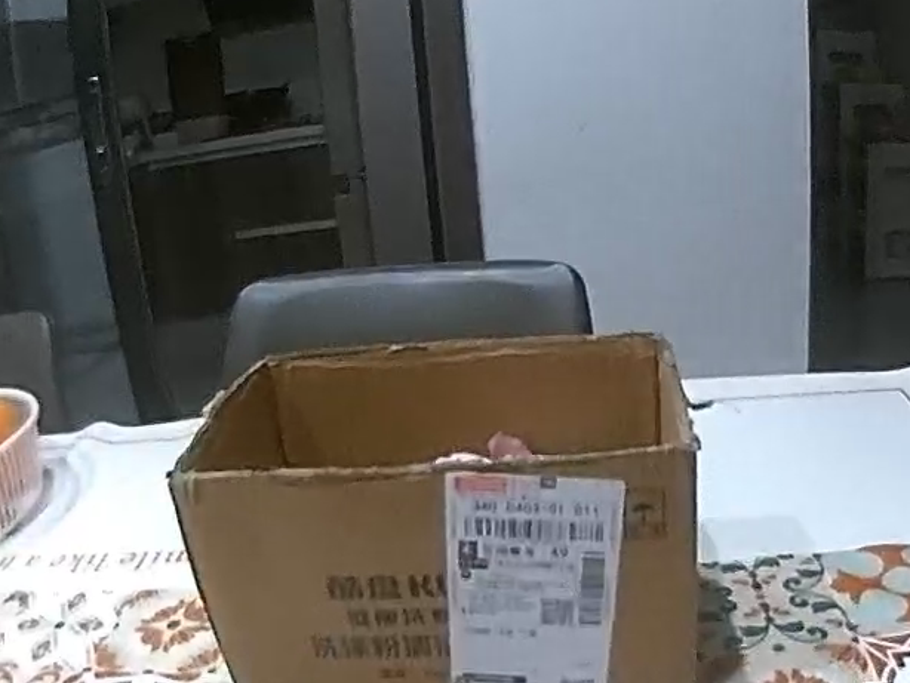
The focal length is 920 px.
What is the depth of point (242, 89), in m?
3.441
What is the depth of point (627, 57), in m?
1.431
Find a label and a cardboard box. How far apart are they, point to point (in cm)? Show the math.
Label: pixel (537, 542), depth ≈ 38.4 cm
Cardboard box: pixel (380, 582), depth ≈ 39.5 cm
Gap in the image plane ≈ 7.3 cm
Depth gap = 39.5 - 38.4 = 1.1 cm
Total distance = √(gap in the image plane² + depth gap²) = √(7.3² + 1.1²) = 7.4 cm
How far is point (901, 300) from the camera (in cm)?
338.1
